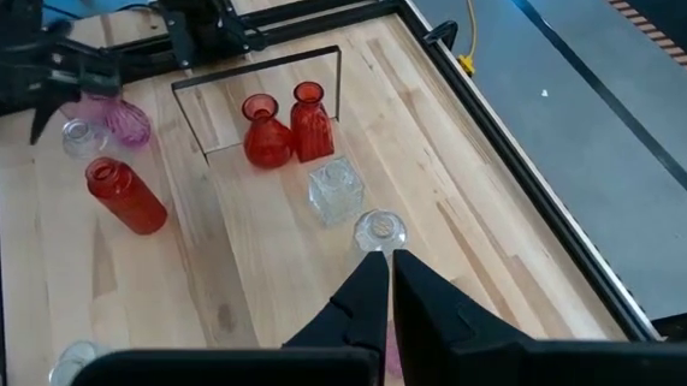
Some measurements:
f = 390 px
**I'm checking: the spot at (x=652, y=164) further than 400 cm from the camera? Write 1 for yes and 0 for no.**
0

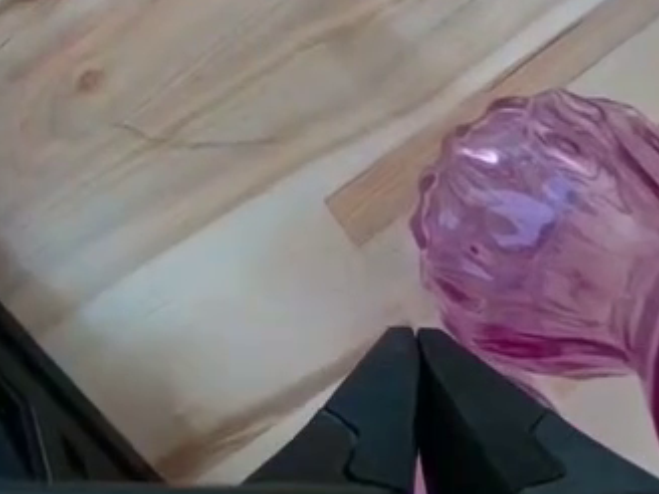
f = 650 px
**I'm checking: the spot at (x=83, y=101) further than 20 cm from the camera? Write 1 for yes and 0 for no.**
0

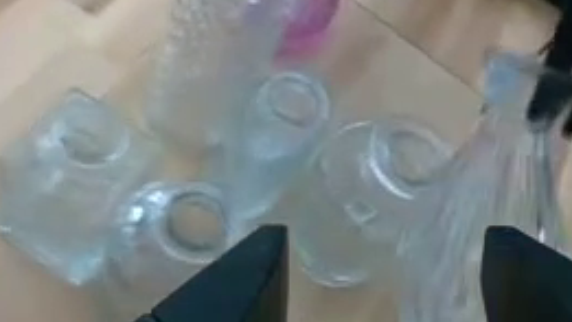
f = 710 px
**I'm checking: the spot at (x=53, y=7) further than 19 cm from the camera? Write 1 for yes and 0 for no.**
1

